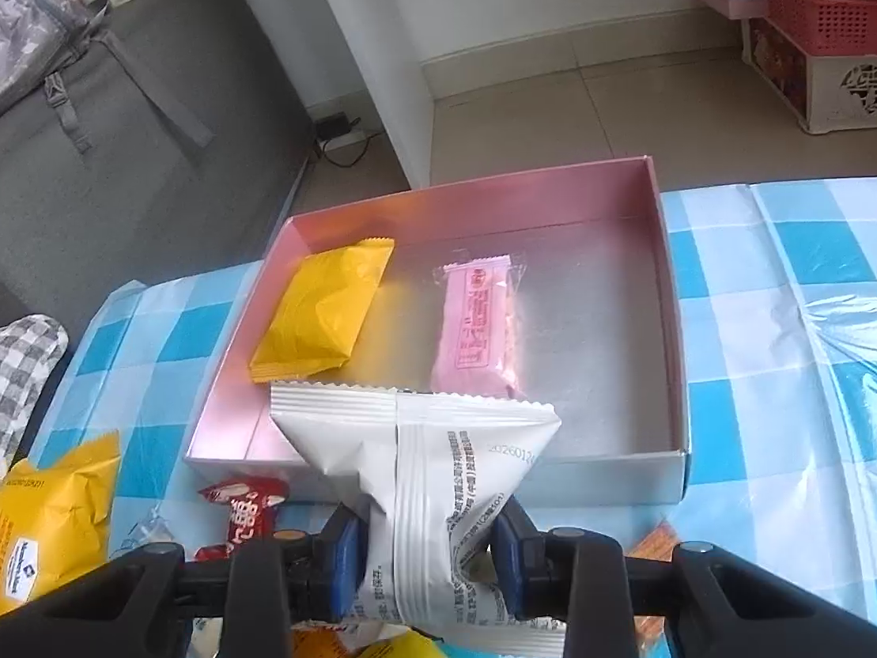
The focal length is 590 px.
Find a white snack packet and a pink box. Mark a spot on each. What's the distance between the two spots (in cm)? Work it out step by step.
White snack packet: pixel (429, 469), depth ~ 12.4 cm
Pink box: pixel (600, 337), depth ~ 30.9 cm
Offset in the image plane ~ 10.2 cm
Depth offset = 30.9 - 12.4 = 18.5 cm
Distance = sqrt(offset in the image plane**2 + depth offset**2) = sqrt(10.2**2 + 18.5**2) = 21.1 cm
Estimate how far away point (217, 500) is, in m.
0.294
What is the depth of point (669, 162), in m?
0.871
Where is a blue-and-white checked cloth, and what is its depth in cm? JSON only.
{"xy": [873, 333], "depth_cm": 25.1}
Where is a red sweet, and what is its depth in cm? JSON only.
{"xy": [254, 501], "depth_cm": 28.5}
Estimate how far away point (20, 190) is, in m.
0.479
